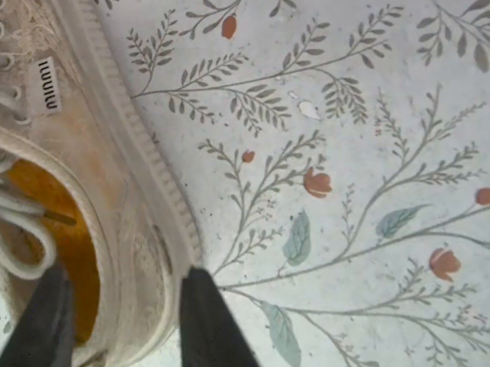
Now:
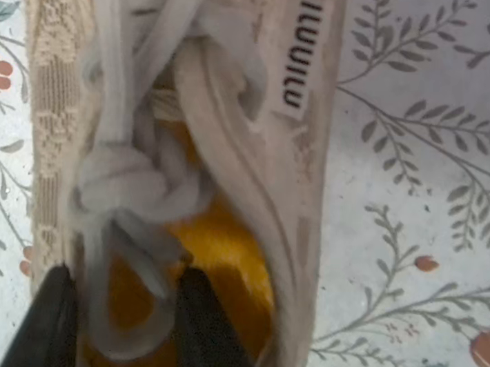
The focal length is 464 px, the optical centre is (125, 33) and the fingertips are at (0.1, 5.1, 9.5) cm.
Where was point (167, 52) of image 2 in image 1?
out of view
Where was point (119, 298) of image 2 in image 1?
[14, 245]
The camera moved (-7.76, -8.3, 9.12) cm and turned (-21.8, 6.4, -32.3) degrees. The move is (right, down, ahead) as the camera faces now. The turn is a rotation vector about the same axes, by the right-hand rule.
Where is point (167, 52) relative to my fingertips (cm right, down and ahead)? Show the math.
In image 1: out of view, so can't triangulate
Depth ≈ 8.4 cm
Right of the camera = (x − centre x) × depth ÷ focal length = (167 − 125) × 8.4 ÷ 464 = 0.8 cm
Down from the camera = (y − centre y) × depth ÷ focal length = (52 − 33) × 8.4 ÷ 464 = 0.3 cm
From the fingertips = (right, down, depth) − fingertips = (0.8, 0.3, 8.4) − (0.1, 5.1, 9.5) = (0.7, -4.8, -1.1) cm
Between the fingers? no
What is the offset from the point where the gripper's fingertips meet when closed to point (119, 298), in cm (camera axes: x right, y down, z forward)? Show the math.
In image 1: (14, 245)
Lens distortion: small
Without the rotation = (14, 245) rotated by (21.8, -6.4, 32.3) degrees = (-79, -33)
Shift in y = -33 − 298 = -331 px
Pixels from centre = -33 − 33 = -66 px
Depth = (focal length × move down − pixels from centre × move ahead) ÷ shift = (464 × (-8.3) − (-66) × 9.12) ÷ (-331) = (-3851.2 − (-601.92)) ÷ (-331) = -3249.28 ÷ (-331) = 9.8 cm
Right of the camera ≈ -0.1 cm
Down from the camera ≈ 5.2 cm
From the fingertips = (right, down, depth) − fingertips = (-0.1, 5.2, 9.8) − (0.1, 5.1, 9.5) = (-0.2, 0.1, 0.3) cm
Between the fingers? yes
